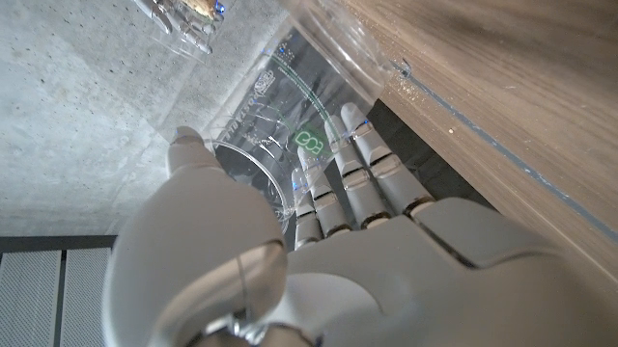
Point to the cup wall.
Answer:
[280, 115]

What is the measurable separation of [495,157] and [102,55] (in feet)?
3.68

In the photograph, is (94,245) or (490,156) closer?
(490,156)

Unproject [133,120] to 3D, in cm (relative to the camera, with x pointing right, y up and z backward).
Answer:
(-75.1, 24.1, -94.7)

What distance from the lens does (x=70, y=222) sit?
3.789 ft

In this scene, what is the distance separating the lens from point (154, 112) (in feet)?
3.16

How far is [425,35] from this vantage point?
19.3 cm

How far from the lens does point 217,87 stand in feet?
3.31

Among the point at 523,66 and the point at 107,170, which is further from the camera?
the point at 107,170

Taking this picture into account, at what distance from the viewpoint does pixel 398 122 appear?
563 millimetres

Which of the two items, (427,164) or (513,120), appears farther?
(427,164)

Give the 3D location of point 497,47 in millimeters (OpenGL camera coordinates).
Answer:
(124, 77, -137)

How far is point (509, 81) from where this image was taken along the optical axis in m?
0.15

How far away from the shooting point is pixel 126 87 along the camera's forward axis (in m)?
0.85

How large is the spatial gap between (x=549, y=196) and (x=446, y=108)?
13.1cm

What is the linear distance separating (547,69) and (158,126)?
4.045ft

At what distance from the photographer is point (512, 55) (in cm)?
13.2

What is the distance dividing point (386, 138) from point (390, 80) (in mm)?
209
